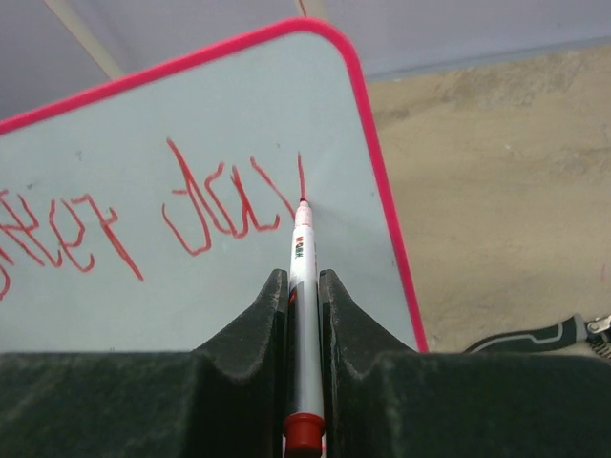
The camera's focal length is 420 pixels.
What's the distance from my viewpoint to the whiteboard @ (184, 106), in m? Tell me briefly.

It's about 0.190 m away.

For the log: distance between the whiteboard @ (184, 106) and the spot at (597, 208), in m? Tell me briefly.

Straight line: 0.359 m.

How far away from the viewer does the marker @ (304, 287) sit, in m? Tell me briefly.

0.135 m.

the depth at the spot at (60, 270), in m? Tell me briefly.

I'd say 0.251 m.

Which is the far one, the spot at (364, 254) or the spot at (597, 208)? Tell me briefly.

The spot at (597, 208), I'd say.

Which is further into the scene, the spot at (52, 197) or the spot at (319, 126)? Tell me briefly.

The spot at (52, 197).

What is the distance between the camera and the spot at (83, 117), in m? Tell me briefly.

Looks like 0.200 m.

